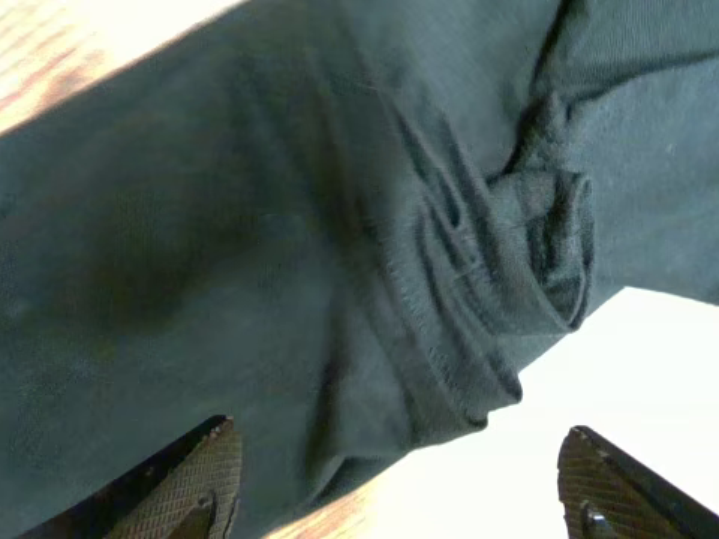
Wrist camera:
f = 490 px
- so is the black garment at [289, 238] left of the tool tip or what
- yep
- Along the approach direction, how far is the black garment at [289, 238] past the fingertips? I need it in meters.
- 0.079 meters
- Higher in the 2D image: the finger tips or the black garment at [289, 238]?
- the black garment at [289, 238]
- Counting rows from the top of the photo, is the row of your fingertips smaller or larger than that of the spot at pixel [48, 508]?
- smaller
